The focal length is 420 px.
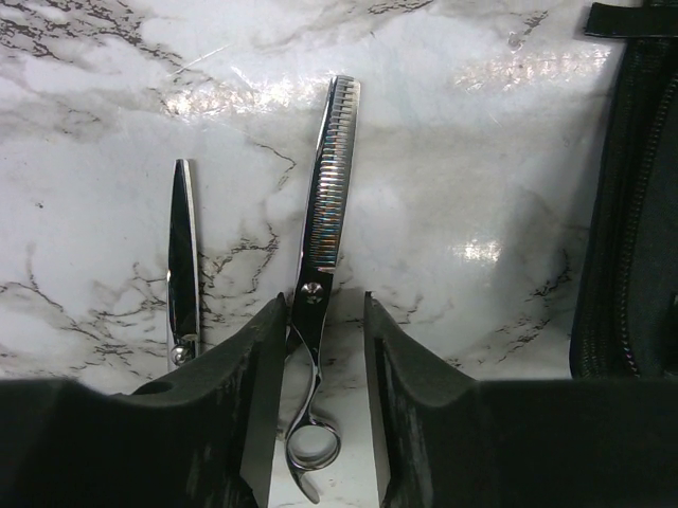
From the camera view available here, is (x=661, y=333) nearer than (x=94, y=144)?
Yes

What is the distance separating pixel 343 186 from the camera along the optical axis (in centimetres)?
13.8

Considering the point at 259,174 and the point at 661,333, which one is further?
the point at 259,174

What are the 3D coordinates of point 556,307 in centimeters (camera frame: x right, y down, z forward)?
(7.7, 1.8, 14.9)

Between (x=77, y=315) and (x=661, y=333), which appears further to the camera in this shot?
(x=77, y=315)

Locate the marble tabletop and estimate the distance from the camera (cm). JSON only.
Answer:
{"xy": [477, 139], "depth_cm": 13.2}

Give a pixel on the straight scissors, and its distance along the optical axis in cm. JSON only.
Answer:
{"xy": [182, 255], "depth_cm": 14.6}

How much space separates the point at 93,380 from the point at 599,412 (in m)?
0.186

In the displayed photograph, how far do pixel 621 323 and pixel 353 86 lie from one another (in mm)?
103

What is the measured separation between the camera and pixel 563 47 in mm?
123

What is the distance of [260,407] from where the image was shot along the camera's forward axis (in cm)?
9.8

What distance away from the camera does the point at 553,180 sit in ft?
0.444

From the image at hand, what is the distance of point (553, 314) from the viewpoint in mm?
149

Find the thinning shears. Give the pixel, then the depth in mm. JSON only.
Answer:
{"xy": [325, 202], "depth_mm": 140}

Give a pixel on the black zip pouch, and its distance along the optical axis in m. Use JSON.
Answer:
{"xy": [636, 212], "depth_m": 0.117}

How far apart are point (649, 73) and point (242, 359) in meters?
0.132

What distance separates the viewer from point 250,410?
8.8cm

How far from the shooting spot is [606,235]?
115 millimetres

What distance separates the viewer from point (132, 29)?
0.418ft

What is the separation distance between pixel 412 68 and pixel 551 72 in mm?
42

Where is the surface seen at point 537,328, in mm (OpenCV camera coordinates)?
(72, 26, 151)
